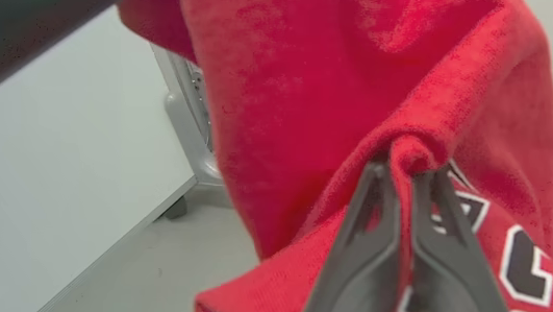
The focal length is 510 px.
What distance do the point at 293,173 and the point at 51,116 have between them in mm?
763

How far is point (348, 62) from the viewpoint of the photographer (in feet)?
0.374

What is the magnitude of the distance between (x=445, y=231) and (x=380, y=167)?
0.020 metres

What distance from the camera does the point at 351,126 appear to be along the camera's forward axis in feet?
0.390

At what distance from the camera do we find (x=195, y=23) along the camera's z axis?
111 mm

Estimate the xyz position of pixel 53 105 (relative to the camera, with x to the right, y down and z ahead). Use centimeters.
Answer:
(-31.6, -7.4, 81.5)

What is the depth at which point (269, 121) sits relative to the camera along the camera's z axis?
121 mm

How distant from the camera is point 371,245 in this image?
0.080 metres

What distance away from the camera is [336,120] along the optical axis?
119 millimetres

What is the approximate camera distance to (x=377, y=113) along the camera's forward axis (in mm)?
117

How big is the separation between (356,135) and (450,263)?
51mm

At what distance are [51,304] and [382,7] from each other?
2.817 feet

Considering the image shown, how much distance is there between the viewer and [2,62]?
0.117 m

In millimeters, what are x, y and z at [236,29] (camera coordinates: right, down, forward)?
(-8, -27, 111)

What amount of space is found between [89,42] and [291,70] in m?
0.799

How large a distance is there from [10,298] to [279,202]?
2.571 ft

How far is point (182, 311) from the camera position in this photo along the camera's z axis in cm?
85.6

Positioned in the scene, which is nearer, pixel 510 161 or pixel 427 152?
pixel 427 152

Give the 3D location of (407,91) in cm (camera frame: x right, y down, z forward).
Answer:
(2.9, -1.4, 11.1)
